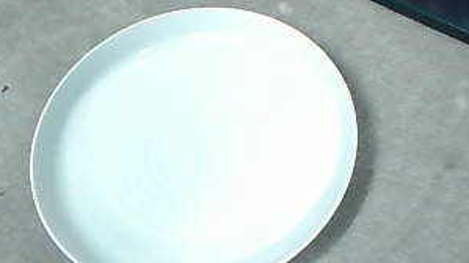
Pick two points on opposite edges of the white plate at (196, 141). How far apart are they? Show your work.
Physical size ≈ 18.5 cm
Edge pixels: (35, 202), (350, 101)
Size in pixels = √((350 − 35)² + (202 − 101)²) = 331 px
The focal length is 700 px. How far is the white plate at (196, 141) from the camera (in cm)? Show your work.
Depth = focal length × physical size / size in pixels = 700 × 18.5 / 331 = 39.1 cm
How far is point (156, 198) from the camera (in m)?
0.40
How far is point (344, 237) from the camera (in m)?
0.37
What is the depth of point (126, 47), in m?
0.44
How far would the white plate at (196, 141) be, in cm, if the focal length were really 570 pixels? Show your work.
Depth = focal length × physical size / size in pixels = 570 × 18.5 / 331 = 31.9 cm
